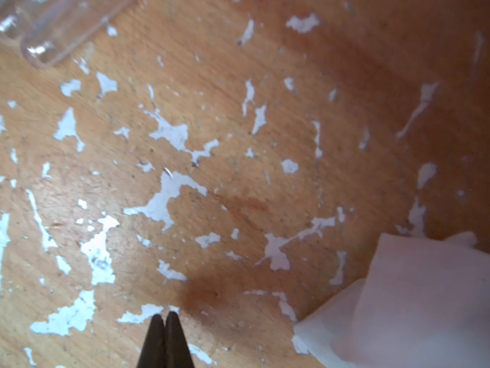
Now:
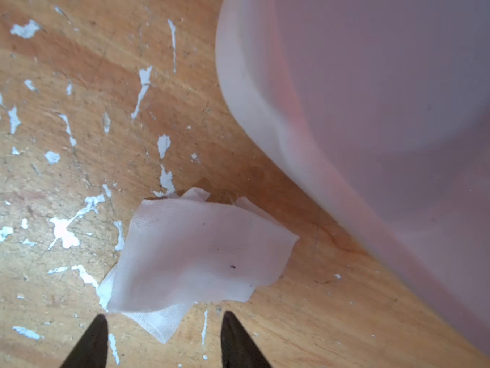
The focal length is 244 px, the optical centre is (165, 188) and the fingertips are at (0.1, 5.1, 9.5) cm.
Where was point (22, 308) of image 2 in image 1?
[202, 326]
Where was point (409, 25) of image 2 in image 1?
out of view
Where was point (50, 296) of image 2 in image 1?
[237, 320]
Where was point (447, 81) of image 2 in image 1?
out of view
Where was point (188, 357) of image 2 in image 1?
out of view
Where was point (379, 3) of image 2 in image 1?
out of view
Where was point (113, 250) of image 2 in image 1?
[327, 284]
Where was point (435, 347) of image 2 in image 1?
out of view
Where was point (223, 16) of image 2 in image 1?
out of view
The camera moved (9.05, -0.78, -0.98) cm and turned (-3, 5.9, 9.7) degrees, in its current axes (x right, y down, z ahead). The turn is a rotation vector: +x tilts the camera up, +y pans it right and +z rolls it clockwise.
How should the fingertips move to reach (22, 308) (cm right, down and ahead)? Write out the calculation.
Match in image 1: (202, 326)
Lens distortion: small
Corrected for the turn = (202, 326) rotated by (3, -5.9, -9.7) degrees = (197, 302)
Shift in x = 197 − 22 = 175 px
Pixels from centre = 197 − 165 = 32 px
Depth = (focal length × move right − pixels from centre × move ahead) ÷ shift = (244 × 9.05 − 32 × (-0.98)) ÷ 175 = (2208.2 − (-31.36)) ÷ 175 = 2239.56 ÷ 175 = 12.8 cm
Right of the camera ≈ -7.5 cm
Down from the camera ≈ 5.9 cm
From the fingertips = (right, down, depth) − fingertips = (-7.5, 5.9, 12.8) − (0.1, 5.1, 9.5) = (-7.6, 0.8, 3.3) cm
Between the fingers? no
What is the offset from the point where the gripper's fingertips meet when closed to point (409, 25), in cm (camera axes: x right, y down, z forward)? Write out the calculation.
Match in image 1: out of view, so can't triangulate
Depth ≈ 10.5 cm
Right of the camera ≈ 10.6 cm
Down from the camera ≈ -6.6 cm
From the fingertips = (right, down, depth) − fingertips = (10.6, -6.6, 10.5) − (0.1, 5.1, 9.5) = (10.5, -11.7, 1.0) cm
Between the fingers? no
